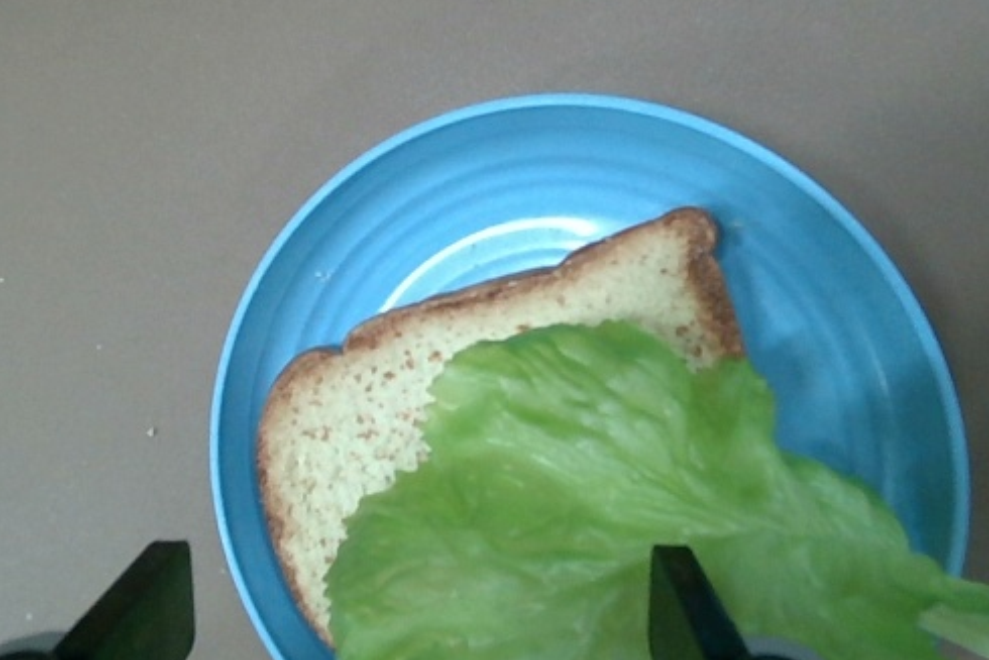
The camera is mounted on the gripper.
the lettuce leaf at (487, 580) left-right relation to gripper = right
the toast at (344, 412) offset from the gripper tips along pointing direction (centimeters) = 6.0
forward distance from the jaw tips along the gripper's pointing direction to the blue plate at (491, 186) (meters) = 0.069
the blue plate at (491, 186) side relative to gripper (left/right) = right
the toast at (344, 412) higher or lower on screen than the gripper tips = higher
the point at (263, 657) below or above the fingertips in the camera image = below
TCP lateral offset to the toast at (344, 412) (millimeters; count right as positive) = -27
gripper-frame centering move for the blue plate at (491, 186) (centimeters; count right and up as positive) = (1.4, 7.9)
